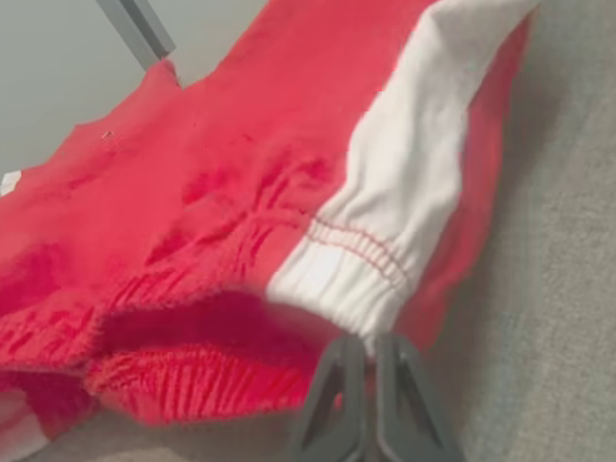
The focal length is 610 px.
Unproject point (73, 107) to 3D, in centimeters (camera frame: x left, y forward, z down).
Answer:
(26.1, 74.8, -13.7)

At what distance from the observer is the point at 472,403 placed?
0.157m

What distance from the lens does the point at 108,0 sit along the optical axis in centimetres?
77.8

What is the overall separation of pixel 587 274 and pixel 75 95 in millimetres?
691

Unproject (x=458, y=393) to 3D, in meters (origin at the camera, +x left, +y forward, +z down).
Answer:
(-0.041, 0.161, 0.044)

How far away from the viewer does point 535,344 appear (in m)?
0.162

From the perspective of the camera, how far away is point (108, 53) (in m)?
0.782

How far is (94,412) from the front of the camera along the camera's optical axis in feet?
0.689

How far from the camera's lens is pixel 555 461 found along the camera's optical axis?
13.8cm

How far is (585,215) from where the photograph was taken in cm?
18.8

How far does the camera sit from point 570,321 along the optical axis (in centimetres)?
16.3

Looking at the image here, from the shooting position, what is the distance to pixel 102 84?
775 millimetres

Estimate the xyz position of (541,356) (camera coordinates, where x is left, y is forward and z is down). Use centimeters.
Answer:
(-6.3, 15.9, 3.4)
